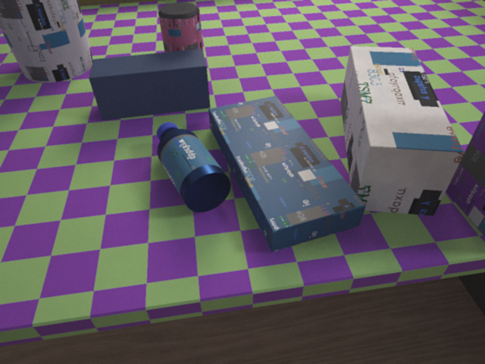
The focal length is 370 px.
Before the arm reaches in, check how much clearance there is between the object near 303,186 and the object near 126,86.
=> 6 centimeters
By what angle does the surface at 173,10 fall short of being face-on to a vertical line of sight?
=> 1°
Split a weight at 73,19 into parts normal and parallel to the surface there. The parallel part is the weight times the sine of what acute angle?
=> 89°
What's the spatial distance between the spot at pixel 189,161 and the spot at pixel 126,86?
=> 21 centimeters
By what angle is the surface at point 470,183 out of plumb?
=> 0°
